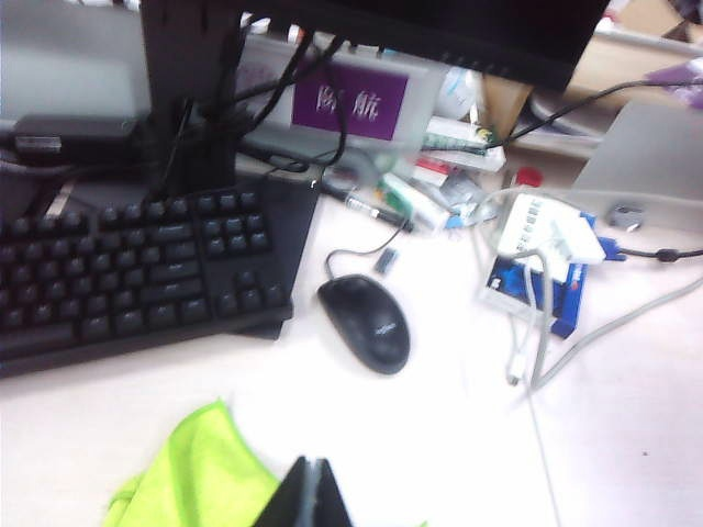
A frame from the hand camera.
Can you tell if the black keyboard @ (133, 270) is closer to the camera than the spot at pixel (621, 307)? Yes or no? Yes
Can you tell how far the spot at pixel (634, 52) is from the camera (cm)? Close to 67.4cm.
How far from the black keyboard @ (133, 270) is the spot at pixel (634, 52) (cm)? 68.0cm or so.
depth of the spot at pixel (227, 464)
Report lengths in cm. It's 35.8cm away.
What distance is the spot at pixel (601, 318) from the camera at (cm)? Approximately 53.2cm.
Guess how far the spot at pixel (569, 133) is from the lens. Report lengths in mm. It's 621mm away.
